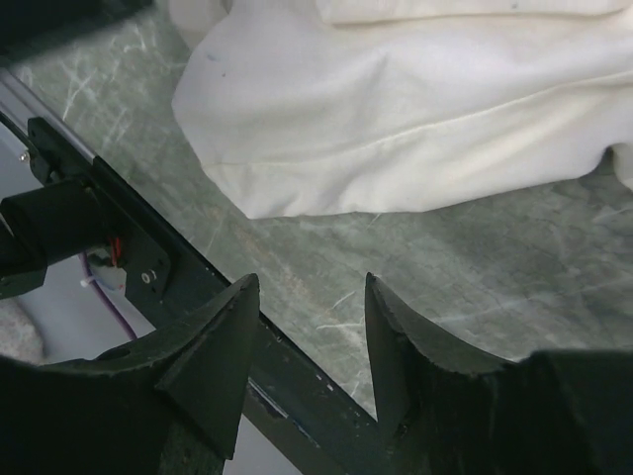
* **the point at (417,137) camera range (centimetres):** 16.6
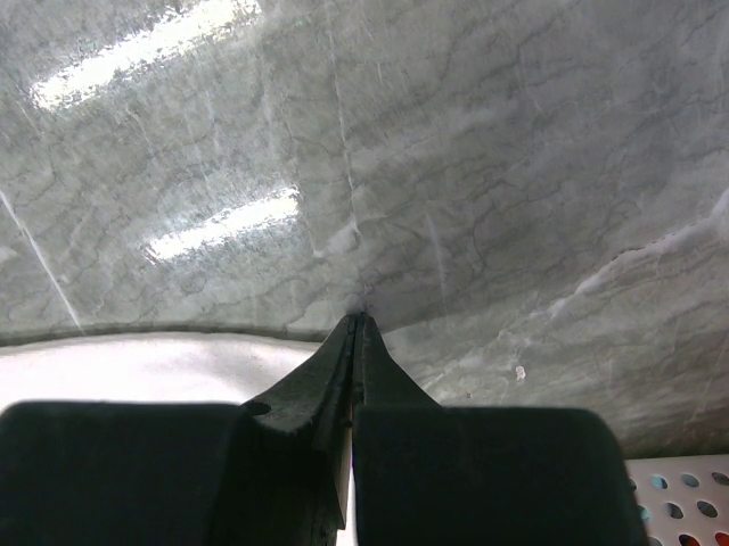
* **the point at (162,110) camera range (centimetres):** 11.1
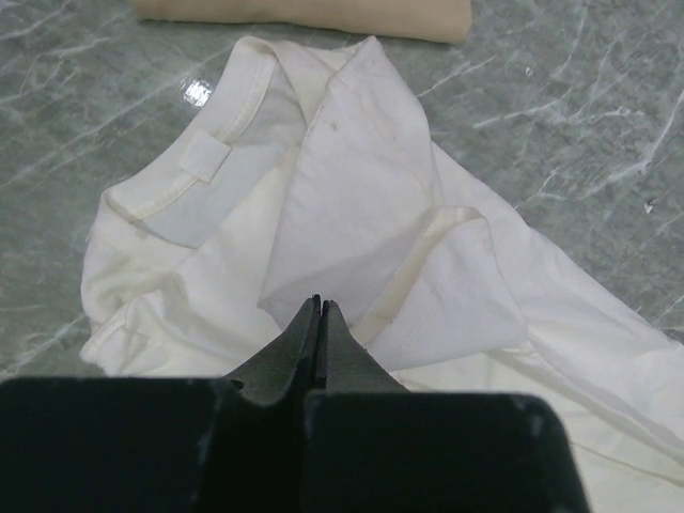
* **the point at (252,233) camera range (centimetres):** 31.3
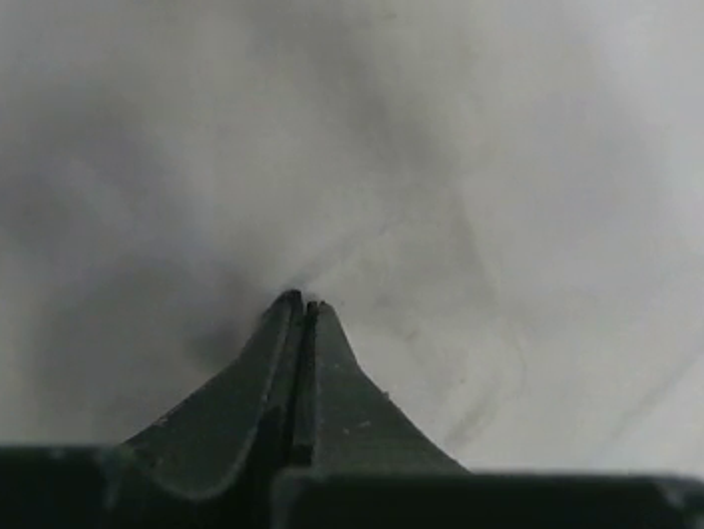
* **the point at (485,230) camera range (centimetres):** 16.7
